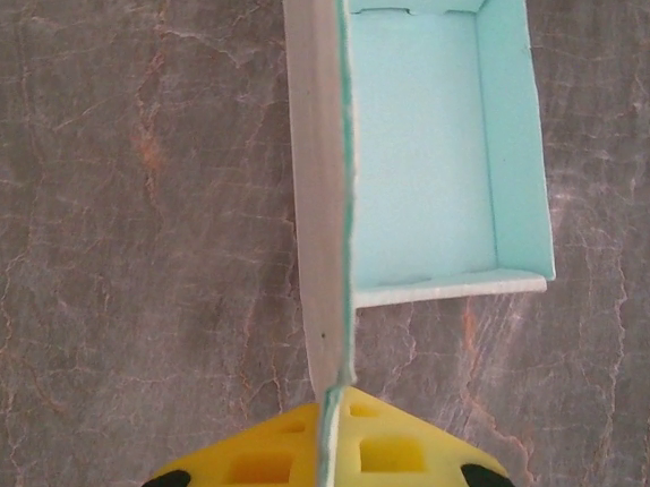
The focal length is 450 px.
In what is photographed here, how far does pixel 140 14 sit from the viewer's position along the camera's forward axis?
21.8 centimetres

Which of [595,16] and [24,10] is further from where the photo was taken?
[595,16]

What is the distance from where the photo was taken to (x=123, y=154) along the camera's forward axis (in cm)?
21.2

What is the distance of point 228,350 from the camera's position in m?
0.21

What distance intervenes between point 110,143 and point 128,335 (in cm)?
9.2

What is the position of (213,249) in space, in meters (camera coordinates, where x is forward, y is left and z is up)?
(0.213, 0.054, -0.003)

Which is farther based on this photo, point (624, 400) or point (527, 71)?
point (624, 400)

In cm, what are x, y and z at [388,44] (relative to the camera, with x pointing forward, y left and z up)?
(22.7, -3.2, 10.1)

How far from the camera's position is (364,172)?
221 millimetres

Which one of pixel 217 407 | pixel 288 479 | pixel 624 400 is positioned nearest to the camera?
pixel 288 479

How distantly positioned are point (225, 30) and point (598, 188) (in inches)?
8.31

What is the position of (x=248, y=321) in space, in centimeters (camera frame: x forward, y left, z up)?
(21.2, 3.7, -3.7)

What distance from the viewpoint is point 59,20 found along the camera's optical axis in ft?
0.70

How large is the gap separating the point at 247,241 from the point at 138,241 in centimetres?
5.1

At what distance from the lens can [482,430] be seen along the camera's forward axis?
221 mm

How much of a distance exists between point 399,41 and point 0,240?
21.5 cm

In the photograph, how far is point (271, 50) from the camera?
0.22 metres

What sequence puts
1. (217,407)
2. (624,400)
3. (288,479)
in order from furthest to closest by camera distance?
(624,400) > (217,407) > (288,479)

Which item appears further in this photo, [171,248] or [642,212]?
[642,212]

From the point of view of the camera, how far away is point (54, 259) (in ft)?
0.67

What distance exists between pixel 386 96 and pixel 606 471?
22.3 centimetres

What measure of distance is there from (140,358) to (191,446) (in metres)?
0.05

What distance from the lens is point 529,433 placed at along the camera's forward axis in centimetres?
22.4
